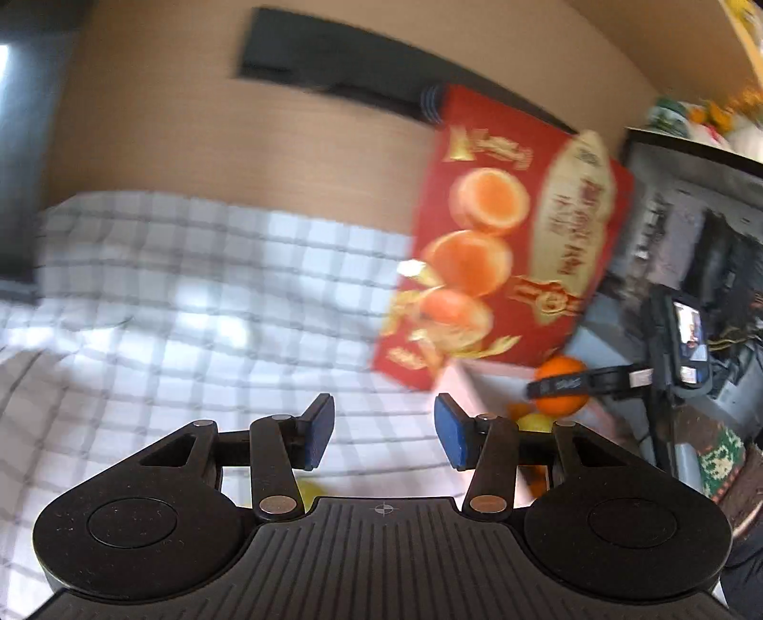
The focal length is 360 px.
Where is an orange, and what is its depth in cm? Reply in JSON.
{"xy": [472, 263], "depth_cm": 37.2}
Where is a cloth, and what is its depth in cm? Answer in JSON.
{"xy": [179, 311], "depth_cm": 32.2}
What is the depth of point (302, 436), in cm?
10.7
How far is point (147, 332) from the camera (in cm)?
29.9
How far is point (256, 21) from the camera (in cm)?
26.0
